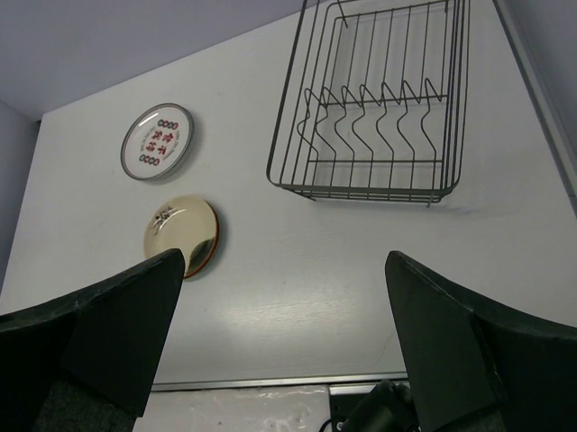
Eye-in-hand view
<question>Which one is closer to the lens, the surface at <408, 112> or the surface at <236, 134>, in this image?</question>
<answer>Looks like the surface at <408, 112>.</answer>
<question>what is distance of the surface at <337, 139> to the camera</question>
<answer>It's roughly 59.4 cm from the lens.</answer>
<question>Check whether the surface at <362, 199> lies at a greater depth than the surface at <545, 239>. Yes or no?</question>
<answer>Yes</answer>
<question>What is the depth value of the surface at <248, 279>?</question>
<answer>It's roughly 57.5 cm from the lens.</answer>
<question>How far back from the lens is the surface at <477, 181>?</question>
<answer>It's 49.4 cm away.</answer>
